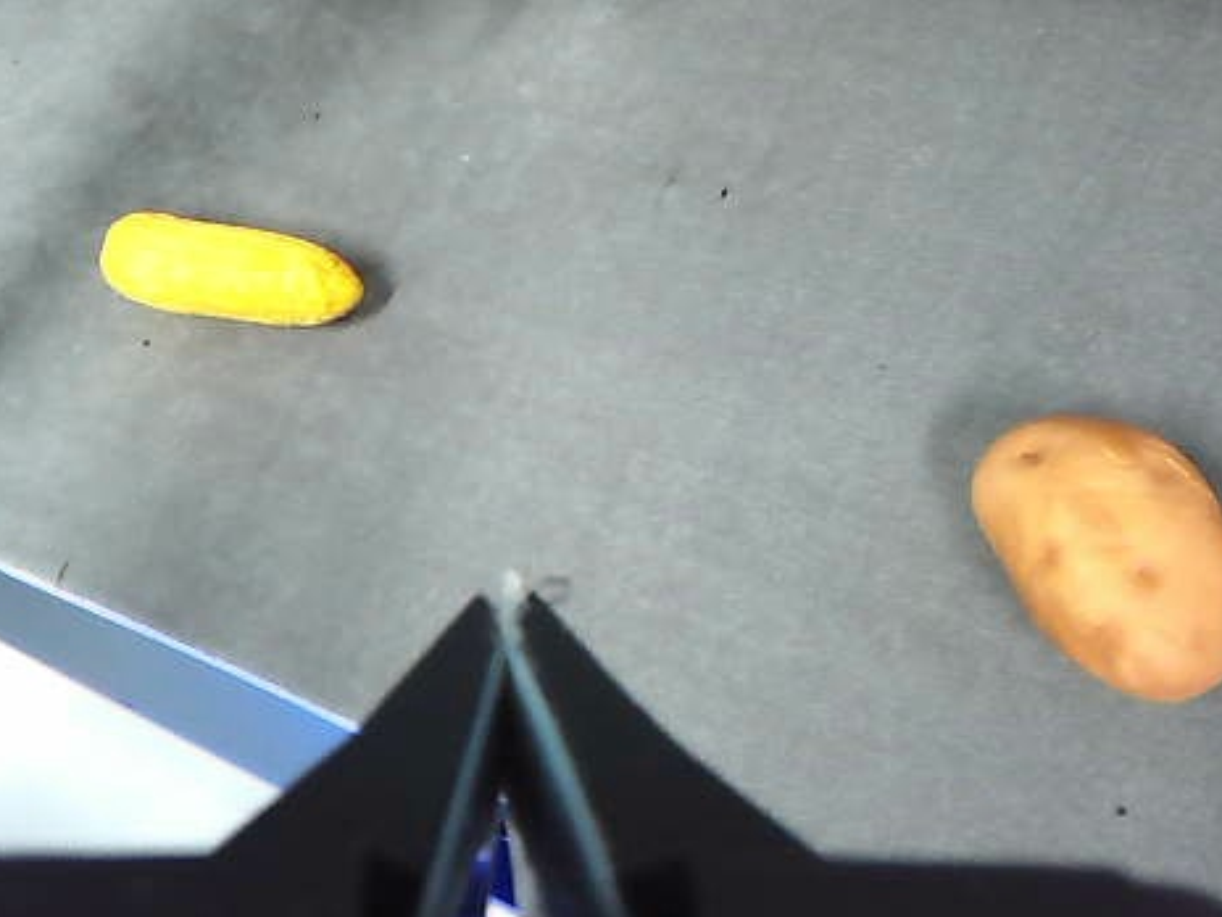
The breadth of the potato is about 6.2 cm.
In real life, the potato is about 9.0 cm long.
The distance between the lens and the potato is 33.5 cm.
